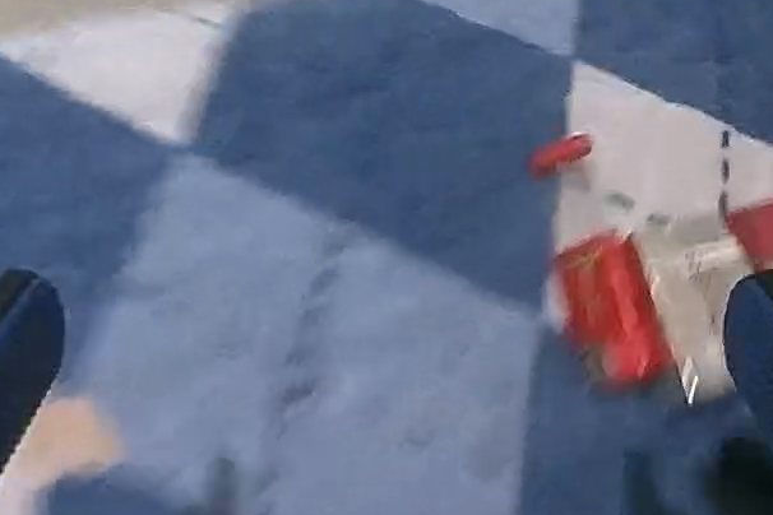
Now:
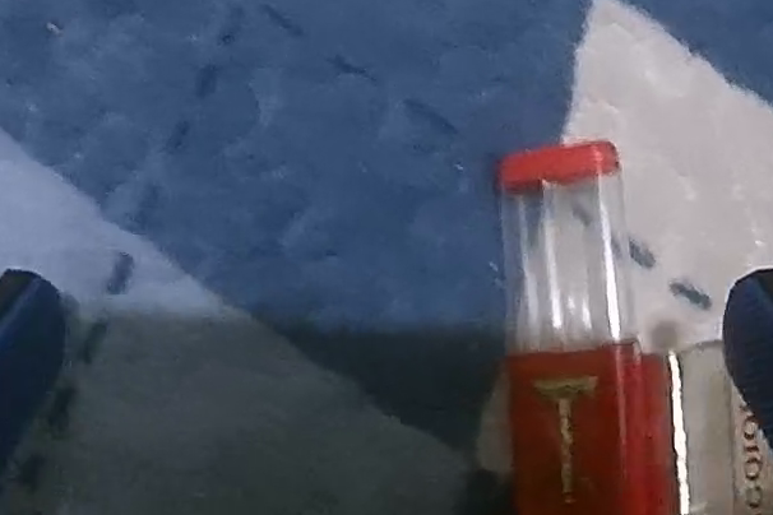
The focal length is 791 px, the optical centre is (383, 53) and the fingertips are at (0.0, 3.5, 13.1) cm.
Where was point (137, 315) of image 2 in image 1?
[351, 264]
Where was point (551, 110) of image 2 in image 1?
[557, 132]
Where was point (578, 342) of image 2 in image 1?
[586, 240]
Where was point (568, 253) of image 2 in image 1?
[577, 204]
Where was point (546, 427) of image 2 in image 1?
[577, 289]
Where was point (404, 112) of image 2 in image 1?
[474, 144]
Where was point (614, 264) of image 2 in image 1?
[607, 208]
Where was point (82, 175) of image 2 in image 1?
[308, 199]
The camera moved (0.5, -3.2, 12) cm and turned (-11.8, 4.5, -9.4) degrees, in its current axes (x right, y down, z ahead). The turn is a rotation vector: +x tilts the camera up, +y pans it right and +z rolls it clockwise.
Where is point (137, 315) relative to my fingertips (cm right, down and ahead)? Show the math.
In image 1: (351, 264)
Lens distortion: noticeable, but triangulation still works here
With the camera's turn undone = (351, 264) rotated by (11.8, -4.5, 9.4) degrees = (270, 85)
Parallax in y = 85 − 315 = -230 px
Pixels from centre = 85 − 53 = 32 px
Depth = (focal length × move down − pixels from centre × move ahead) / parallax = (791 × (-3.2) − 32 × 12) / (-230) = (-2531.2 − 384) / (-230) = -2915.2 / (-230) = 12.7 cm
Right of the camera ≈ -4.3 cm
Down from the camera ≈ 4.5 cm
From the fingertips = (right, down, depth) − fingertips = (-4.3, 4.5, 12.7) − (0.0, 3.5, 13.1) = (-4.3, 1.0, -0.4) cm
Between the fingers? maybe
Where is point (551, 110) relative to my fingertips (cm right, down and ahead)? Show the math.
In image 1: (557, 132)
Lens distortion: small
With the camera's turn undone = (557, 132) rotated by (11.8, -4.5, 9.4) degrees = (491, -9)
Parallax in y = -9 − 110 = -119 px
Pixels from centre = -9 − 53 = -62 px
Depth = (focal length × move down − pixels from centre × move ahead) / parallax = (791 × (-3.2) − (-62) × 12) / (-119) = (-2531.2 − (-744)) / (-119) = -1787.2 / (-119) = 15.0 cm
Right of the camera = (x − centre x) × depth / focal length = (551 − 383) × 15.0 / 791 = 3.2 cm
Down from the camera = (y − centre y) × depth / focal length = (110 − 53) × 15.0 / 791 = 1.1 cm
From the fingertips = (right, down, depth) − fingertips = (3.2, 1.1, 15.0) − (0.0, 3.5, 13.1) = (3.2, -2.4, 1.9) cm
Between the fingers? no
